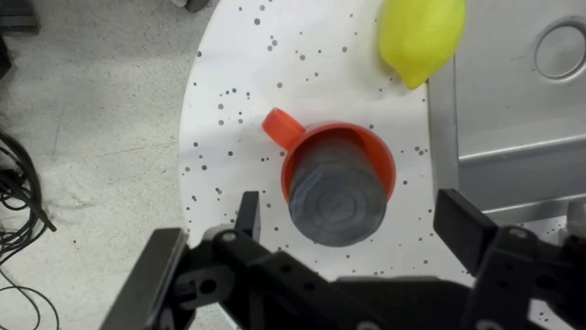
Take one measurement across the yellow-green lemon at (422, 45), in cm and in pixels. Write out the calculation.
Physical size: about 3.8 cm
Endpoints: (377, 45), (458, 45)
Size in the image = 458 - 377 = 81 px
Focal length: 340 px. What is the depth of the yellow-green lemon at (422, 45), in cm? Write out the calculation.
Distance from the camera = focal length * physical size / size in the image = 340 * 3.8 / 81 = 16.0 cm
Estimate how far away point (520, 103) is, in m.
0.264
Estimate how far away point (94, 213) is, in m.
0.868
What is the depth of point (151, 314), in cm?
8.0
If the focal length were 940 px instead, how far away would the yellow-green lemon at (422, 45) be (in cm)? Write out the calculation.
Distance from the camera = focal length * physical size / size in the image = 940 * 3.8 / 81 = 44.1 cm
